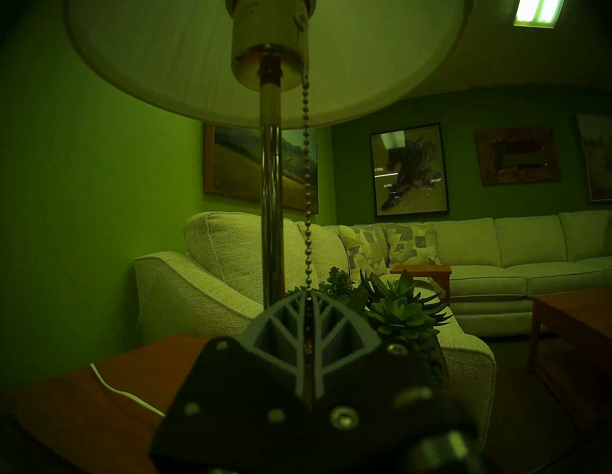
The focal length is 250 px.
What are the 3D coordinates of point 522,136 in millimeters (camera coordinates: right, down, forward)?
(2305, -1063, 2177)

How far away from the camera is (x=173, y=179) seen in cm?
91.7

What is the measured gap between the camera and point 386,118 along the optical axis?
2765 mm

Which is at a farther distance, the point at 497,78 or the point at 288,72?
the point at 497,78

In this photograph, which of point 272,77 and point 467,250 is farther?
point 467,250

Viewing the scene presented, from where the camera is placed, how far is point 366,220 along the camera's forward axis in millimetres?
2873

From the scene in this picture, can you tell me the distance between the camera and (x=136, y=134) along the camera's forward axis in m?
0.768

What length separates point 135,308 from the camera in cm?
75.0

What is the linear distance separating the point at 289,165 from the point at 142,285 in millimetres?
1301

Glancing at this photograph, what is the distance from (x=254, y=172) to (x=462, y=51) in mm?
2214

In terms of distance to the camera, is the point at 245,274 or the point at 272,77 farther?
the point at 245,274

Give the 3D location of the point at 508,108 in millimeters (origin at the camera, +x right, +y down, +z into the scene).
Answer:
(2209, -1389, 2221)

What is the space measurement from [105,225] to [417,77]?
866 millimetres

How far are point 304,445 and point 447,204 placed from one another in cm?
292.2

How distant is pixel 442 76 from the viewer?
2.226m

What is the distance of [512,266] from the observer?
1875 mm

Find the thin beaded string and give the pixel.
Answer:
(308,191)

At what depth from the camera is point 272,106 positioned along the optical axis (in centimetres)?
13.0
